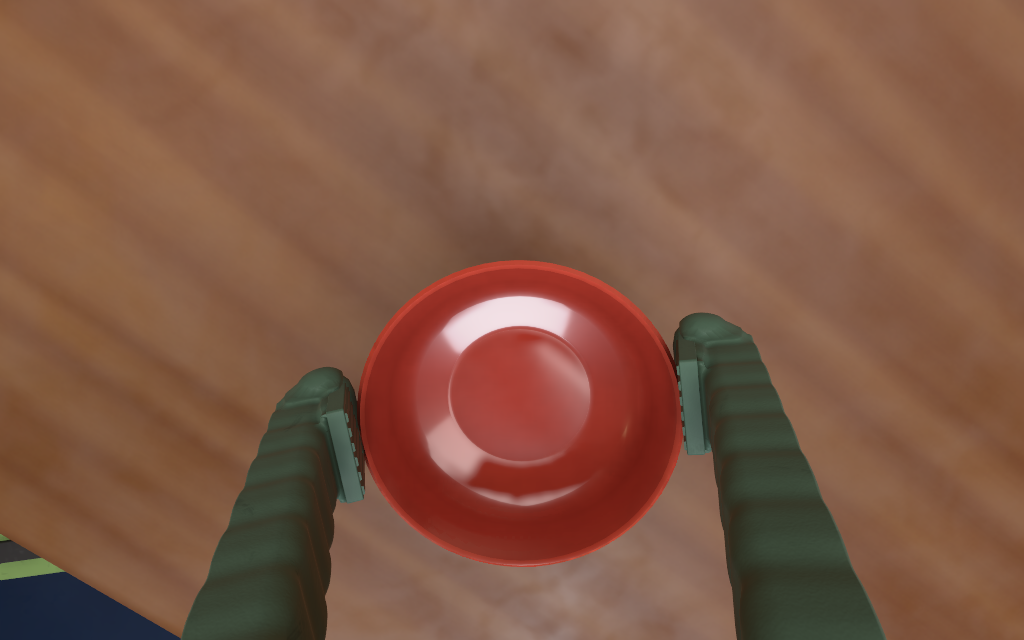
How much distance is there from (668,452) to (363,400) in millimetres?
114

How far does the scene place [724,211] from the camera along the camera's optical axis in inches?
11.83

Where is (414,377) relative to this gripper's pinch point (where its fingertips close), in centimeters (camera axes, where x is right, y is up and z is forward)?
(-4.1, 0.4, 1.3)

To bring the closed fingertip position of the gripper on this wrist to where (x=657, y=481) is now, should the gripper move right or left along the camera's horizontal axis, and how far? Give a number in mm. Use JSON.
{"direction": "right", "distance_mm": 53}

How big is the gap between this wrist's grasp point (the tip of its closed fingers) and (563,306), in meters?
0.038

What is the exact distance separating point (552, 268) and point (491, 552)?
115 mm

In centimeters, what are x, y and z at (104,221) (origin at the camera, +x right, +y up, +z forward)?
(-20.3, 4.9, 30.4)

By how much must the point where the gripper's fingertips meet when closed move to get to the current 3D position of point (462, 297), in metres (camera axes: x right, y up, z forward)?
(-0.021, 0.036, 0.002)

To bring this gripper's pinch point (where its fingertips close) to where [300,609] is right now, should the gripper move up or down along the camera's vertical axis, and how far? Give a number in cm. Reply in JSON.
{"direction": "down", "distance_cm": 2.5}

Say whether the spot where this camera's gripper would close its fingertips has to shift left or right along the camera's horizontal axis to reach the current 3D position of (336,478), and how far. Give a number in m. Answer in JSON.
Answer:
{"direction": "left", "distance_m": 0.058}

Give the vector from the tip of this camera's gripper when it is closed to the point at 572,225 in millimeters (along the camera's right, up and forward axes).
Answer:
(28, 74, 71)

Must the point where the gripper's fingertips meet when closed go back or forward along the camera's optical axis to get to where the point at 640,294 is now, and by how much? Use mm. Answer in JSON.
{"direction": "forward", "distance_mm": 78}

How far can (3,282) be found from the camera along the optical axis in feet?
1.020

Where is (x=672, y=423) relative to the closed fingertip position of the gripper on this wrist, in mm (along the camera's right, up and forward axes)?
(57, -10, -8)

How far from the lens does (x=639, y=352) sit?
23.3 cm

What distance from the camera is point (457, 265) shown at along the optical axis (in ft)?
1.009

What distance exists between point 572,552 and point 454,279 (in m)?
0.115

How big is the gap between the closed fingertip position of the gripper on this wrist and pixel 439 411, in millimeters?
39

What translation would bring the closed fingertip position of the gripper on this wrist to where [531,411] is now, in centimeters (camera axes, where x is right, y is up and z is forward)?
(0.6, -1.0, 2.0)

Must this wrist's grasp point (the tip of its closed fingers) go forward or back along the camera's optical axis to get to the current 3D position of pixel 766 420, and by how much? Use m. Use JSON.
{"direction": "back", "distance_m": 0.088}
